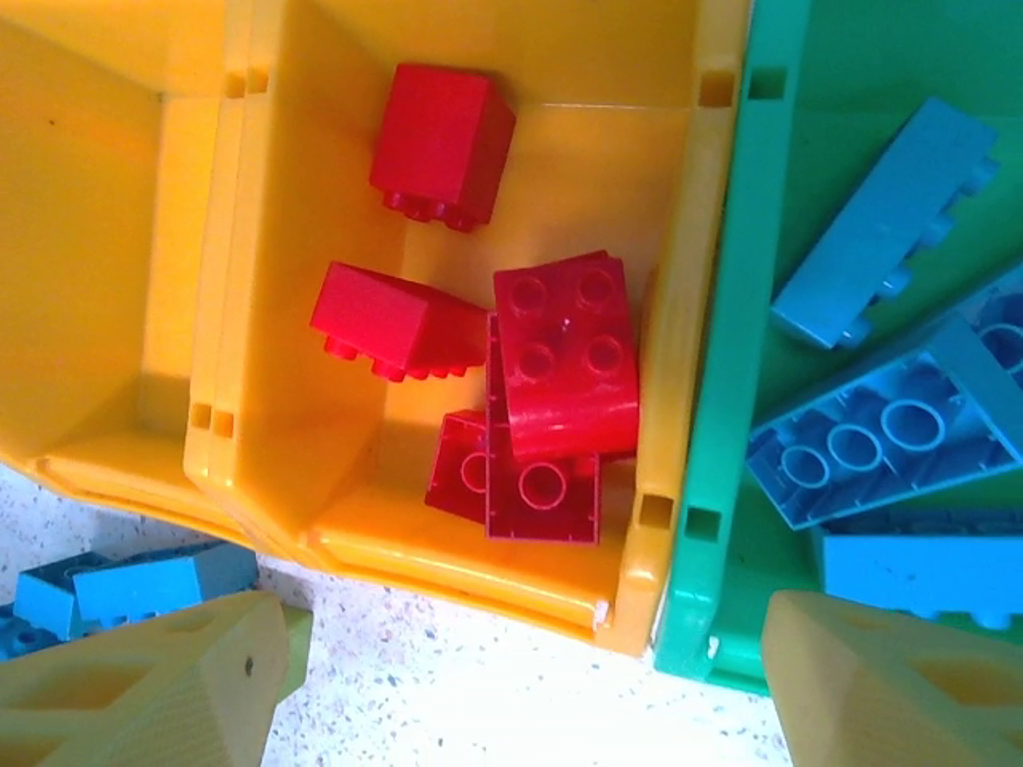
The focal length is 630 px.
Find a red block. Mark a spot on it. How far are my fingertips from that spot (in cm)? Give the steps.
Where the fingertips would meet: at (523, 622), depth ≈ 9.3 cm
Red block: at (449, 123), depth ≈ 19.0 cm
Ahead = object depth - fingertip depth = 19.0 - 9.3 = 9.7 cm
Right of the fingertips ≈ -2.1 cm
Down from the fingertips ≈ -11.6 cm
Total distance = sqrt(ahead^2 + right^2 + down^2) = sqrt(9.7^2 + (-2.1)^2 + (-11.6)^2) = 15.3 cm
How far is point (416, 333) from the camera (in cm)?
16.2
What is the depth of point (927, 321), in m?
0.164
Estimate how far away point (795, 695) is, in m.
0.084
